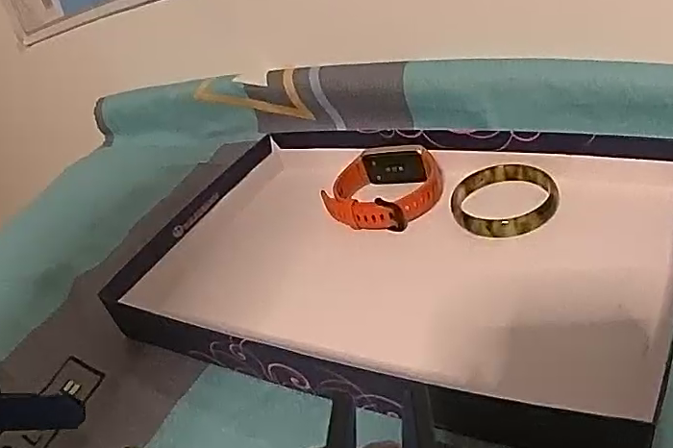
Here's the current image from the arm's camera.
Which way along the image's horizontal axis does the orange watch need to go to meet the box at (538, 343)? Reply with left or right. Right.
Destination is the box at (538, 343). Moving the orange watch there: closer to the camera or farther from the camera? Closer.
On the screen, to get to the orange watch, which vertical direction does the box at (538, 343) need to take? Up.
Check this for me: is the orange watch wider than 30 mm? Yes.
